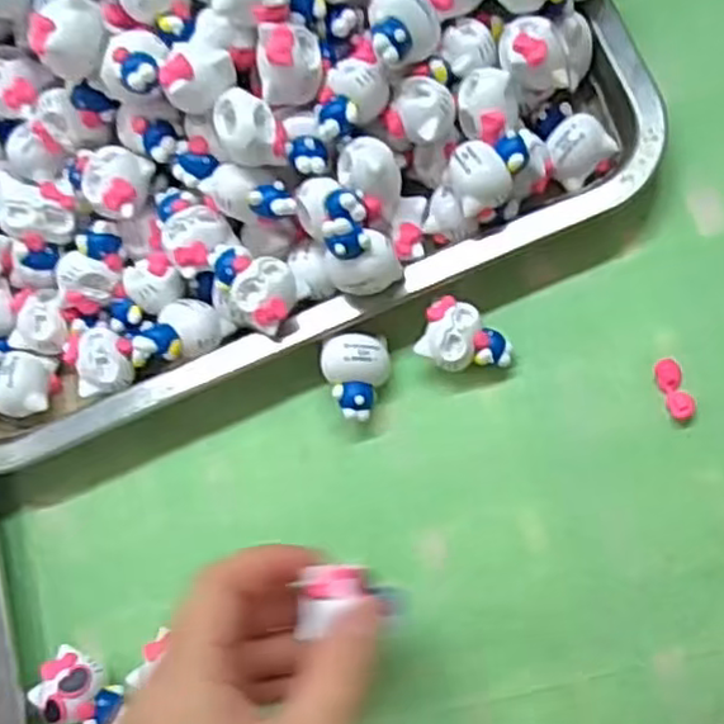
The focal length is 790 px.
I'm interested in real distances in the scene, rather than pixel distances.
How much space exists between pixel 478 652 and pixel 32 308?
0.714 feet

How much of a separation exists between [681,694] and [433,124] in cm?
22.4

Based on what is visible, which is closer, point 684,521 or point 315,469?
point 684,521

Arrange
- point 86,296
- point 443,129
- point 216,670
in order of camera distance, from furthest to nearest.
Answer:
point 86,296, point 443,129, point 216,670

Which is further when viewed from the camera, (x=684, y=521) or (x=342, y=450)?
(x=342, y=450)

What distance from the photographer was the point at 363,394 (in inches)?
12.12

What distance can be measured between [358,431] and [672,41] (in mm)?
206

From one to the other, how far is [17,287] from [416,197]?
162 mm

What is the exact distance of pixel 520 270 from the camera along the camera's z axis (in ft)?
1.043

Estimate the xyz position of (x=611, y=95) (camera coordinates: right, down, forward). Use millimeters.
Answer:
(99, -102, 318)

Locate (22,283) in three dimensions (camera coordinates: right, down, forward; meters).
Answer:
(-0.131, -0.027, 0.352)

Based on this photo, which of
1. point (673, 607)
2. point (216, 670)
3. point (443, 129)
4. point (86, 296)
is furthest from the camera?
point (86, 296)

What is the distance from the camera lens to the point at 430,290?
12.34 inches

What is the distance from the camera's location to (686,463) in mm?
281

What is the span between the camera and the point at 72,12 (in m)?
0.313

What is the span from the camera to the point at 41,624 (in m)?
0.324

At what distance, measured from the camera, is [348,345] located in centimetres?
30.5

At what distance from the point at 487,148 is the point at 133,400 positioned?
161mm

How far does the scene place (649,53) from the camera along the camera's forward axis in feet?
1.104

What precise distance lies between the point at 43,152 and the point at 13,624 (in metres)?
0.184

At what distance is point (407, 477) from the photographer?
1.007 ft

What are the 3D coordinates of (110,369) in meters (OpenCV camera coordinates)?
(-0.094, 0.006, 0.329)

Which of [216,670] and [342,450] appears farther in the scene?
[342,450]
